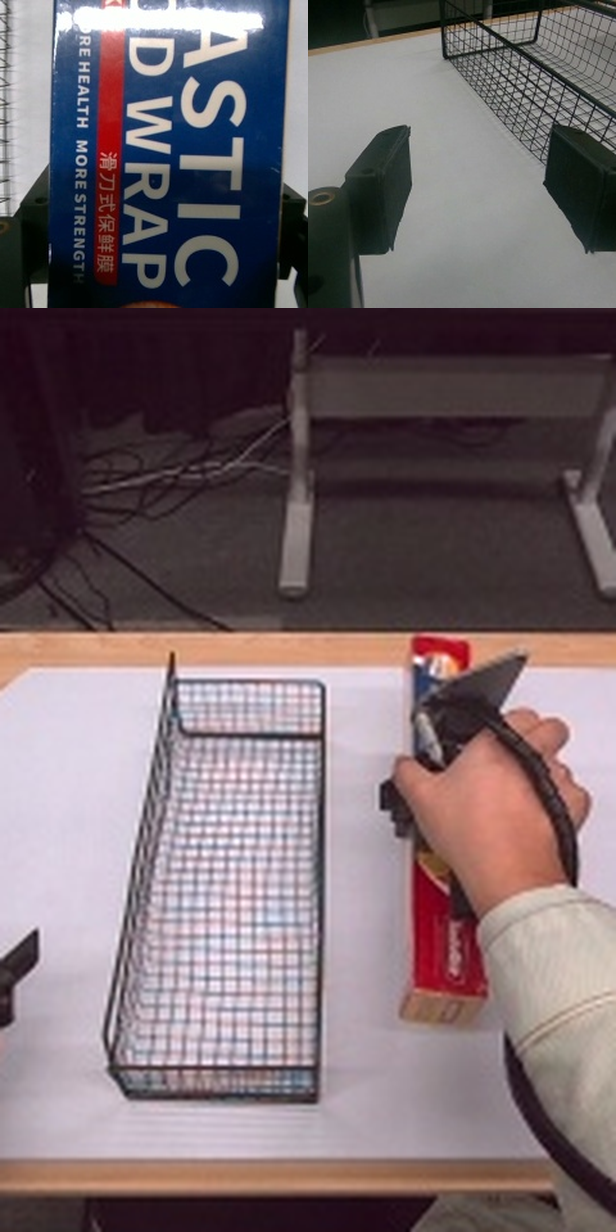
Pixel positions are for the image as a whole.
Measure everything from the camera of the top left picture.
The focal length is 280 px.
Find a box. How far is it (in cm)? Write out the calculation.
Location: (175, 128)
Opposite edges: (50, 150), (281, 155)
Apparent size = sqrt((281 - 50)^2 + (155 - 150)^2) = 231 px
Actual size ≈ 4.6 cm
Distance = focal length * actual size / apparent size = 280 * 4.6 / 231 = 5.6 cm
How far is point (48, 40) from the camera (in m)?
0.196
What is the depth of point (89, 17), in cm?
5.4
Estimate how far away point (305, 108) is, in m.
0.182
